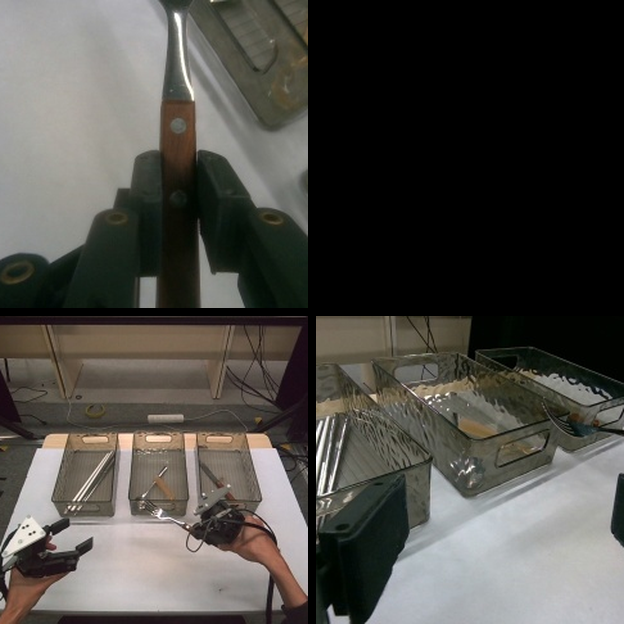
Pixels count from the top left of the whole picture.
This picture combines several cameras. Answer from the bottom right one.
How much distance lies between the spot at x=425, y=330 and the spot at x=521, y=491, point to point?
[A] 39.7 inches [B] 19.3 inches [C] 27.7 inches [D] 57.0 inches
[A] 39.7 inches
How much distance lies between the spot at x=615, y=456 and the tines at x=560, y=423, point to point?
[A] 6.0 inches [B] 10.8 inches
[A] 6.0 inches
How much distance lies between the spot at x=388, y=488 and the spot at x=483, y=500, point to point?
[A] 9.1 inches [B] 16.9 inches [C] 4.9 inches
[A] 9.1 inches
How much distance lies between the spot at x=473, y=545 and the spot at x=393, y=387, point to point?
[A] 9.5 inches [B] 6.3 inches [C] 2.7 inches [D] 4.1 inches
[A] 9.5 inches
